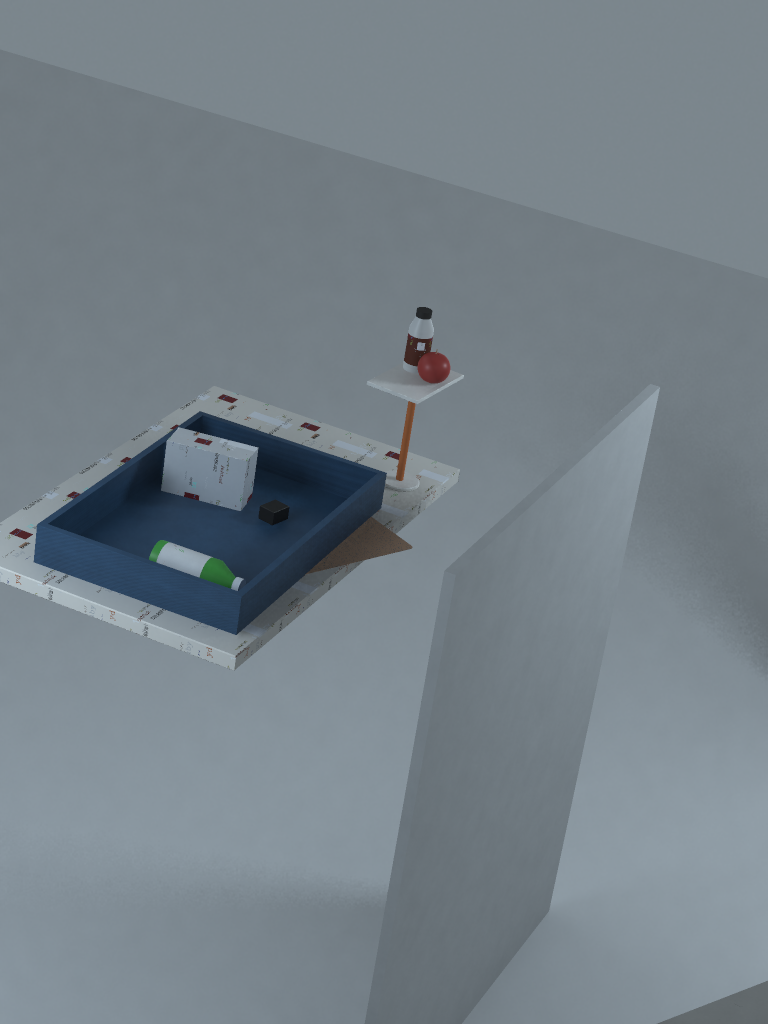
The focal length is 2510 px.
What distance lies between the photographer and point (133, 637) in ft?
19.75

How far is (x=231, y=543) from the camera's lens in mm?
4542

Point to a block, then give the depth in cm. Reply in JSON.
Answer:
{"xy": [273, 512], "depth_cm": 461.5}

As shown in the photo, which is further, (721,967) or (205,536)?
(721,967)

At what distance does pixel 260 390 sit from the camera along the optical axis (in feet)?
24.24

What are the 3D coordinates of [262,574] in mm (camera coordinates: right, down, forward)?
(-208, 107, 4304)

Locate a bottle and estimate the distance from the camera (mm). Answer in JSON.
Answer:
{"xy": [418, 339], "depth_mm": 4754}

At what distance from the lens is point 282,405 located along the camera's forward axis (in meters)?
7.32

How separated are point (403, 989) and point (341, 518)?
84.9cm

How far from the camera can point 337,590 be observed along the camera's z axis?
250.86 inches

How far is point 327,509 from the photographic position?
4.72 metres

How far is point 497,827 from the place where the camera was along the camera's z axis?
4662mm

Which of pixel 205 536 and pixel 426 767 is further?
pixel 205 536

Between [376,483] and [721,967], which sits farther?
[721,967]

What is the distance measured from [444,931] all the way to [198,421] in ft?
3.54

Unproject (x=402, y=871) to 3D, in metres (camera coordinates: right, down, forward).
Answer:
(0.031, 0.599, 4.191)

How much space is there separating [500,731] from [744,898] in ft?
3.89

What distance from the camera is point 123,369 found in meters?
7.38

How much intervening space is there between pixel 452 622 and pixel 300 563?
51.8 centimetres
